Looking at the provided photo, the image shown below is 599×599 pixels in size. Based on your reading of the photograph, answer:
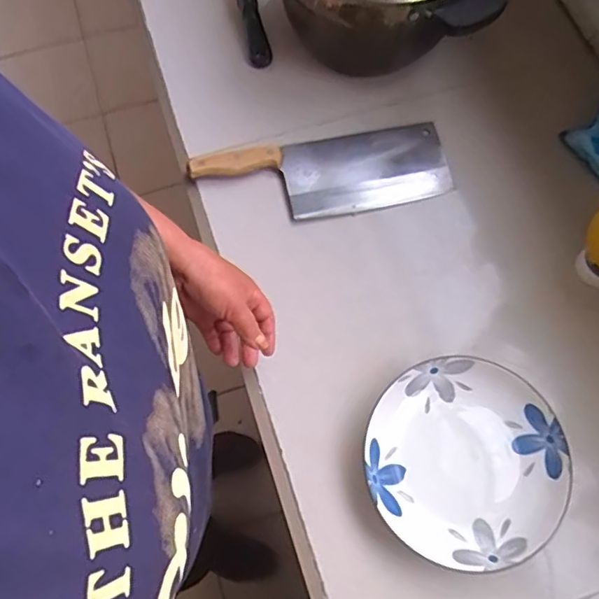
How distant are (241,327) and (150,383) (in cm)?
26.5

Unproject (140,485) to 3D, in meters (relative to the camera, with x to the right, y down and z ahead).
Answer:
(-0.064, 0.075, 0.225)

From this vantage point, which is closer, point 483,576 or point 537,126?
point 483,576

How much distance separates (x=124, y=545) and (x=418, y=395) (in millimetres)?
422

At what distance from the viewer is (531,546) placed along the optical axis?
0.53 meters

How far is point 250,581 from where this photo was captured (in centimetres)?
113.8

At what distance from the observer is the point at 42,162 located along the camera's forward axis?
10.21 inches

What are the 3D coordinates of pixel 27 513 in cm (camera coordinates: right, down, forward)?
(-8.7, 6.9, 18.0)

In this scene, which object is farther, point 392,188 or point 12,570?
point 392,188

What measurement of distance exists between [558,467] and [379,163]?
398 millimetres

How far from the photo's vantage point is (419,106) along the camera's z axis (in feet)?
2.48

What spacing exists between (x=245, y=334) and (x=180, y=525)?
29.0 cm

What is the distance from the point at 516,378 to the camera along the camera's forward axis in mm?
582

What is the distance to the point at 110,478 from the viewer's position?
0.698 ft

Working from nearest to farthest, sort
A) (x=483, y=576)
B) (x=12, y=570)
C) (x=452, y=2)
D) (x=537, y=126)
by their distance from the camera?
(x=12, y=570) → (x=483, y=576) → (x=452, y=2) → (x=537, y=126)

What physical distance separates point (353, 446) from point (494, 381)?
0.16m

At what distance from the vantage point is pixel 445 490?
1.838 feet

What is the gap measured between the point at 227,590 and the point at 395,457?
0.77 m

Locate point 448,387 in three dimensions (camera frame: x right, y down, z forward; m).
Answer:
(0.157, 0.093, 0.590)

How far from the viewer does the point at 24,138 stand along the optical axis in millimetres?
257

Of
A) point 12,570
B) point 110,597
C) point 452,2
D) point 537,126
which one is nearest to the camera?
point 12,570

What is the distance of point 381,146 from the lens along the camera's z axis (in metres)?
0.71

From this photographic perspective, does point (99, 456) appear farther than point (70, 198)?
No
